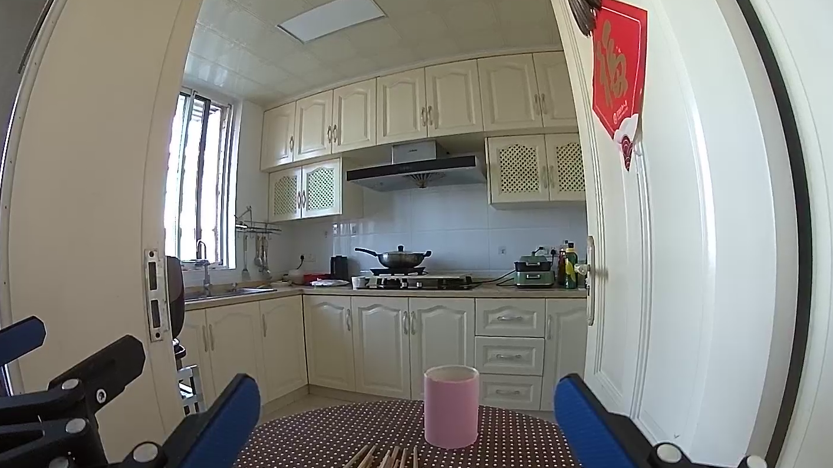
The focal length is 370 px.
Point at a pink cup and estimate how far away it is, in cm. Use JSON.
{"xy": [451, 388], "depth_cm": 48.1}
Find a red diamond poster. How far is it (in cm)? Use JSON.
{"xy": [621, 25], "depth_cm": 49.3}
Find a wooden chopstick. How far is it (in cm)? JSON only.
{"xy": [349, 463], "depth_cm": 43.6}
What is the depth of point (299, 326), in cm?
249.1
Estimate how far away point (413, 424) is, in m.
0.575
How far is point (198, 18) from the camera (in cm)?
143.4
